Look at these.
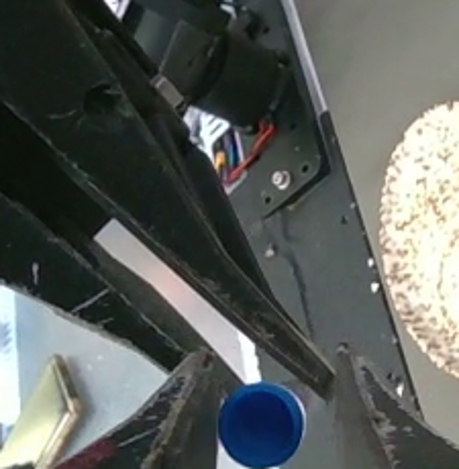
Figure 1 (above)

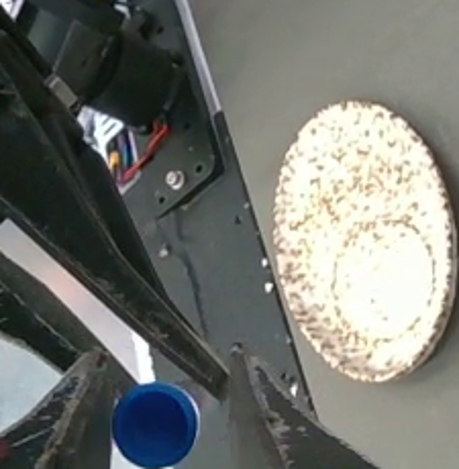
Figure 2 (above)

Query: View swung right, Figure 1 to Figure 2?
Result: Yes.
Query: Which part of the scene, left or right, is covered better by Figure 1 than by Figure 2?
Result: Left.
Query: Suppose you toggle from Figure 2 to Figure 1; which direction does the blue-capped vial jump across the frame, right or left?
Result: Right.
